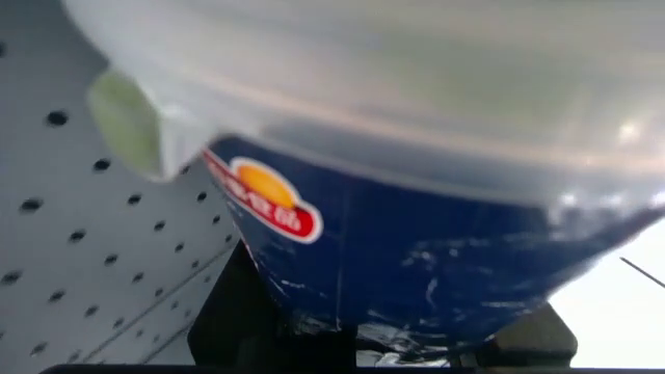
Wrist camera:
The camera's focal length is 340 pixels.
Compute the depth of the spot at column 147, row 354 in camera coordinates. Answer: Around 22.8 cm
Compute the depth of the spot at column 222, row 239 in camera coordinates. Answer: Around 20.7 cm
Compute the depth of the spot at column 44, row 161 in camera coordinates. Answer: Around 10.7 cm
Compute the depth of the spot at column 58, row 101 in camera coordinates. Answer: Around 9.8 cm
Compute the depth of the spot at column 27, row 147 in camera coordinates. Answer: Around 10.0 cm
